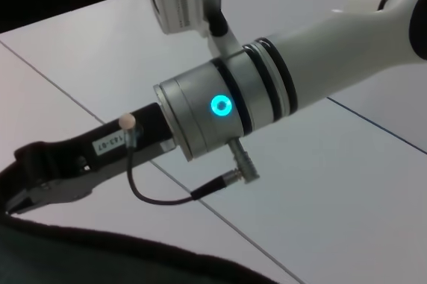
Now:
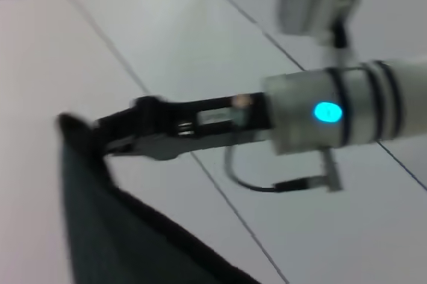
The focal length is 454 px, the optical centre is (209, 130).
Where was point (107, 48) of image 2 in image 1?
[45, 80]
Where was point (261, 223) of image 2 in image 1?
[239, 215]
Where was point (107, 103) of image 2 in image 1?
[57, 136]
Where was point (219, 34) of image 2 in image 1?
[156, 38]
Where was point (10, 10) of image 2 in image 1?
out of view
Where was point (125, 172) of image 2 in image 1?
[91, 201]
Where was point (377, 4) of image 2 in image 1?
out of view
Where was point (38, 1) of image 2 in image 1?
out of view
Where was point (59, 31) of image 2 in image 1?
out of view
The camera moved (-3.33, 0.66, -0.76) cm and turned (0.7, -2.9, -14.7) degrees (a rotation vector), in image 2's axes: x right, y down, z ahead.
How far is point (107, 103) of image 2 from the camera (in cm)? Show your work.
In image 1: (57, 136)
Lens distortion: small
Without the rotation = (57, 136) rotated by (-0.7, 2.9, 14.7) degrees = (85, 106)
Parallax in x = 85 − 107 = -22 px
Pixels from centre = 85 − 209 = -124 px
Depth = (focal length × move right − pixels from centre × move ahead) / parallax = (454 × (-3.33) − (-124) × (-0.76)) / (-22) = (-1511.82 − 94.24) / (-22) = -1606.06 / (-22) = 73.0 cm
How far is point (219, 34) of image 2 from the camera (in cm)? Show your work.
In image 1: (156, 38)
Lens distortion: small
Without the rotation = (156, 38) rotated by (-0.7, 2.9, 14.7) degrees = (203, 37)
Parallax in x = 203 − 219 = -16 px
Pixels from centre = 203 − 209 = -6 px
Depth = (focal length × move right − pixels from centre × move ahead) / parallax = (454 × (-3.33) − (-6) × (-0.76)) / (-16) = (-1511.82 − 4.56) / (-16) = -1516.38 / (-16) = 94.8 cm
